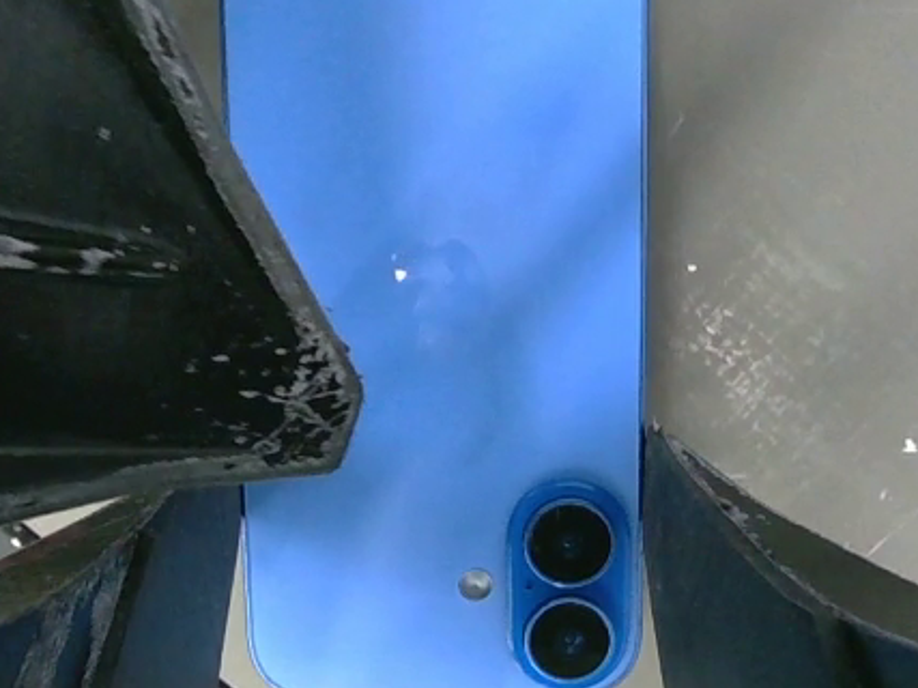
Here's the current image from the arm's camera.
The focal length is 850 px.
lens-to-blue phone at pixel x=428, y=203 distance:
14.1cm
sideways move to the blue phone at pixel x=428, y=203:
left by 0.3cm
